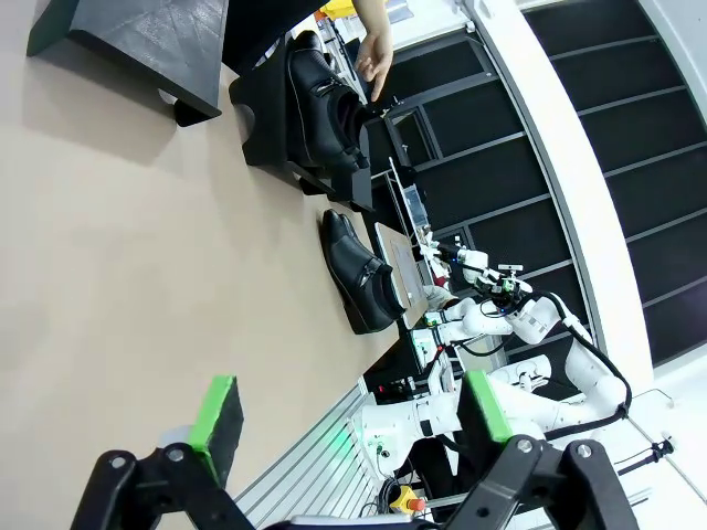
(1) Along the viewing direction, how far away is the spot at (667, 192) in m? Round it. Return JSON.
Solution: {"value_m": 3.6}
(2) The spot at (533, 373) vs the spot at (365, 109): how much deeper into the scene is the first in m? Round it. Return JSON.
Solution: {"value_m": 2.4}
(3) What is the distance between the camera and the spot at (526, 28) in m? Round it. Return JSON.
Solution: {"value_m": 4.1}
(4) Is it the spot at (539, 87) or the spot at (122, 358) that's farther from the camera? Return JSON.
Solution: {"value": "spot at (539, 87)"}
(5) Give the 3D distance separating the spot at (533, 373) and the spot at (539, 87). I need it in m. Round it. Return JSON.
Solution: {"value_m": 3.3}
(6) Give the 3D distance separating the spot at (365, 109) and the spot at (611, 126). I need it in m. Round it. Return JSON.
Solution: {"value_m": 4.6}
